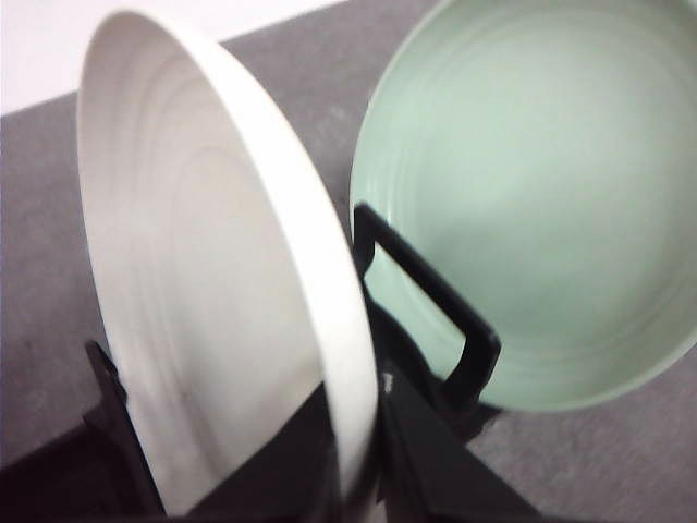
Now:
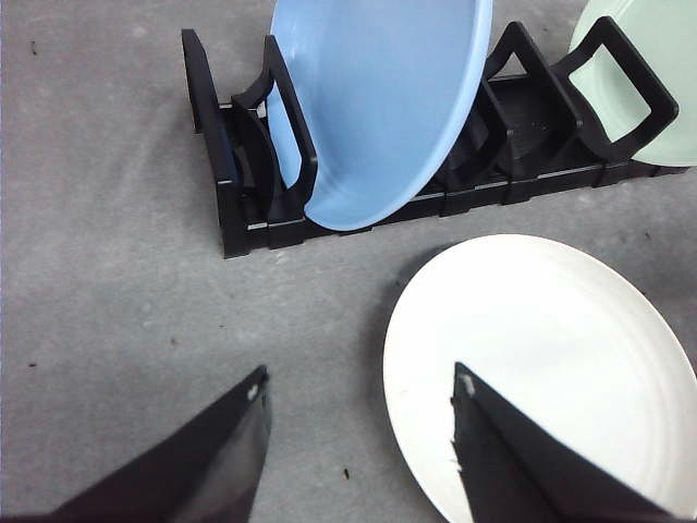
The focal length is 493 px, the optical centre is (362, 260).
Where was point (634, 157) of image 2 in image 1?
[483, 401]
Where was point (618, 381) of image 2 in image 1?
out of view
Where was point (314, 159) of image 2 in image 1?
out of view
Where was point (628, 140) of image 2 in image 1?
[461, 380]
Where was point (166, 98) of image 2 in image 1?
out of view
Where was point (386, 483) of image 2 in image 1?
out of view
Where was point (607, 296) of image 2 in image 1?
out of view
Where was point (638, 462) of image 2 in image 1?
out of view
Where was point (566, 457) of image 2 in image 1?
on the gripper
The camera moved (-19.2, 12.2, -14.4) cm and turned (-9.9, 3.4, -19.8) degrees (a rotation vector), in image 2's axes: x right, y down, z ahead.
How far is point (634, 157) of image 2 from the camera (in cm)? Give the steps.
Match in image 1: (483, 401)
Lens distortion: small
With the camera's turn undone = (483, 401) rotated by (9.9, -3.4, 19.8) degrees = (411, 339)
Shift in x = 411 - 634 = -223 px
Pixels from centre = 411 - 362 = 49 px
Depth = (focal length * move right - pixels from centre * move ahead) / shift = (493 * (-19.2) - 49 * (-14.4)) / (-223) = (-9465.6 - (-705.6)) / (-223) = -8760 / (-223) = 39.3 cm
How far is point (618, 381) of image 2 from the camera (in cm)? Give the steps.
Match in image 1: out of view, so can't triangulate
Depth by eye: about 32.7 cm
